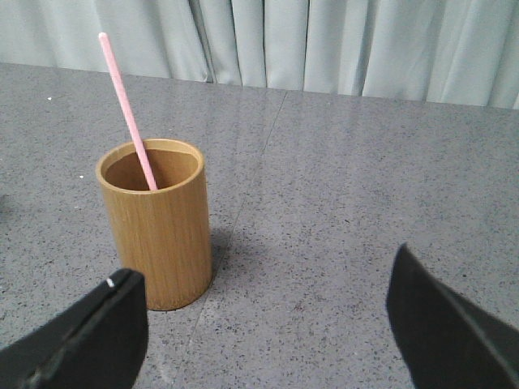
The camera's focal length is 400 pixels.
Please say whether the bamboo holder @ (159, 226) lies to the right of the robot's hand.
No.

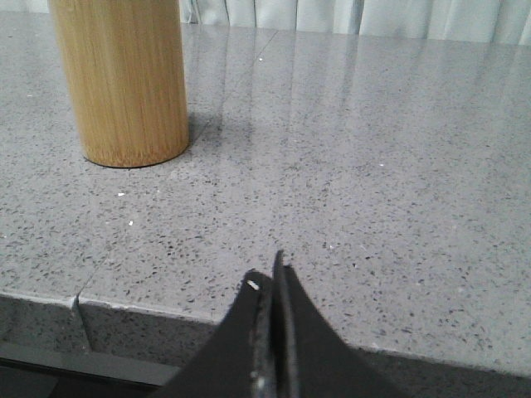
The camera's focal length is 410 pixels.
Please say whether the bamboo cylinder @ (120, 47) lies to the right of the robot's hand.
No.

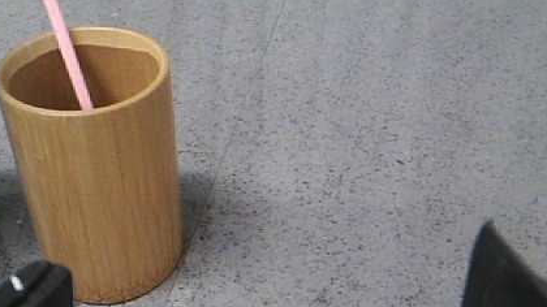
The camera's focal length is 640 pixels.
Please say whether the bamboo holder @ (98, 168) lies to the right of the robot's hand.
No.

